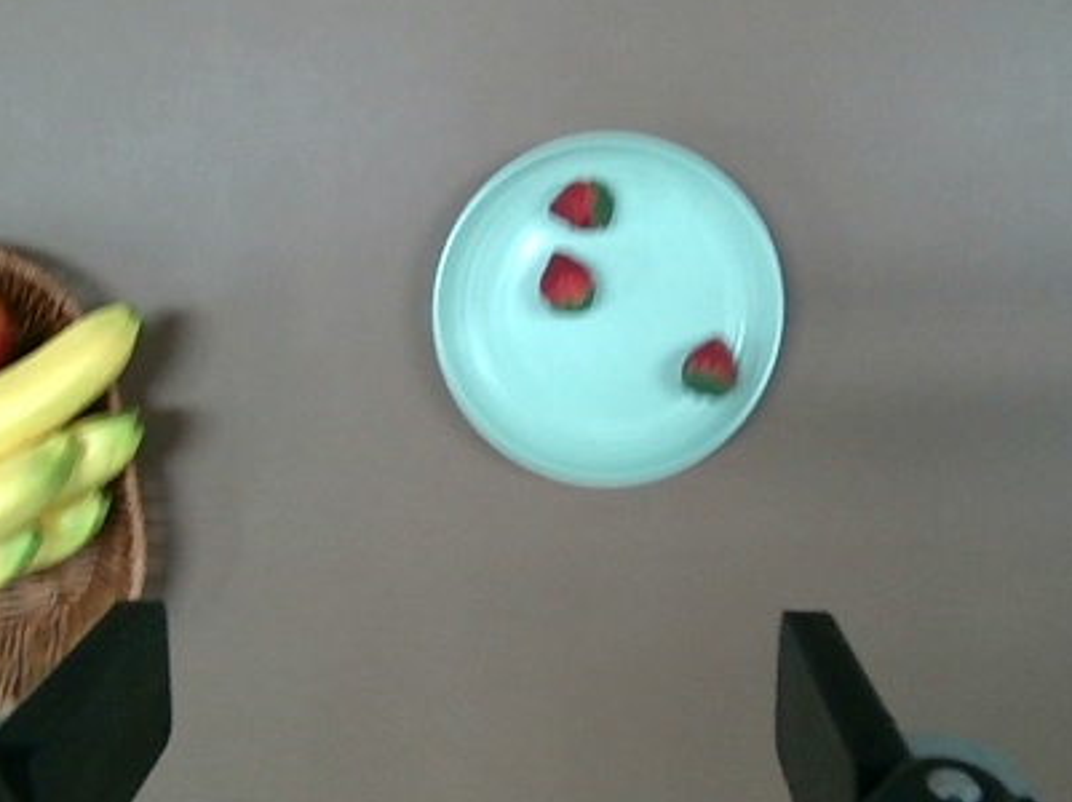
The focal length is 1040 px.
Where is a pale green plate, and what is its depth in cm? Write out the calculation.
Pixel: (576, 394)
Edge pixels: (609, 135), (609, 485)
Span in pixels = 485 − 135 = 350 px
Actual span ≈ 20.0 cm
Distance = focal length × actual span ÷ span in pixels = 1040 × 20.0 ÷ 350 = 59.4 cm
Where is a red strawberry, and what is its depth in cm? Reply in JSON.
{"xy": [570, 287], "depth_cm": 58.5}
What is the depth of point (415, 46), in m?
0.604
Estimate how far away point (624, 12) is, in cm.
60.0
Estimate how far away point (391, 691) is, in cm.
63.3
